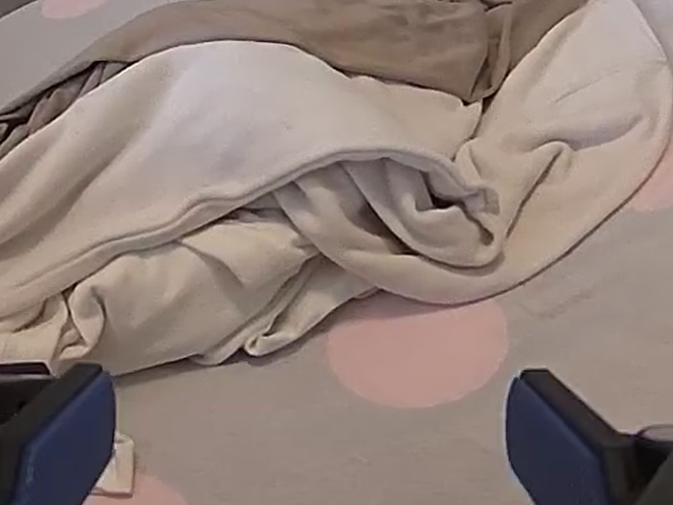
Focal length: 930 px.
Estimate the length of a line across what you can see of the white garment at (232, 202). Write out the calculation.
Physical size ≈ 14.6 cm
Edge pixels: (198, 44), (264, 351)
Size in the image = sqrt((264 - 198)^2 + (351 - 44)^2) = 314 px
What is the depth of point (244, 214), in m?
0.393
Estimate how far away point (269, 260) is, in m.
0.382
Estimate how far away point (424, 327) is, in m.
0.385
